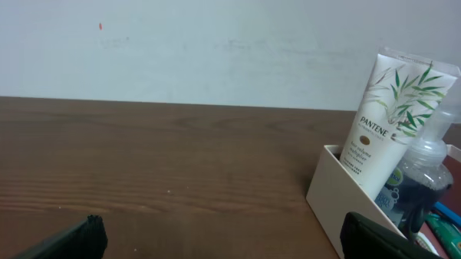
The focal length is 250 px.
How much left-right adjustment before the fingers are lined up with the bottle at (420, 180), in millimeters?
213 mm right
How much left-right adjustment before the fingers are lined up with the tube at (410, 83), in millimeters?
173 mm right
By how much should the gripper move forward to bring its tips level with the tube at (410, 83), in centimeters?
15.0 cm
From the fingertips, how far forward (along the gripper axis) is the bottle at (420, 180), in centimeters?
14.3 cm
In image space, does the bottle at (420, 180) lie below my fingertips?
no
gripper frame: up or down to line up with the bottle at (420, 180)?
down
